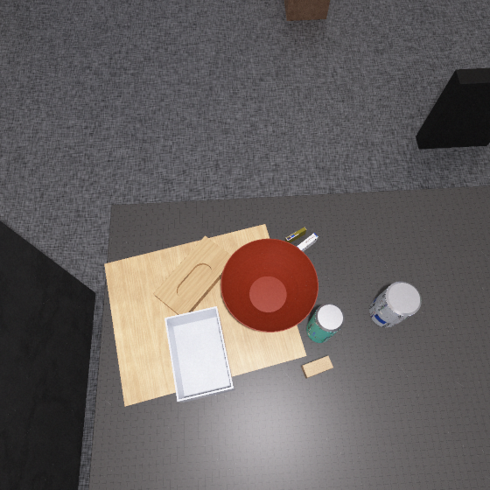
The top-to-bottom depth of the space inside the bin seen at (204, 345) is 0.077 meters.
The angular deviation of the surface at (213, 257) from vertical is 90°.
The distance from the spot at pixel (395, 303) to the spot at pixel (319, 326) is 0.151 meters.
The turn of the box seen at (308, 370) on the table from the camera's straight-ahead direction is 72°.
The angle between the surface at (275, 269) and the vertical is 39°.
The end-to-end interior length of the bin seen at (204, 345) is 0.149 meters.
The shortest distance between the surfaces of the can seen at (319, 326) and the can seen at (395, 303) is 0.087 meters.
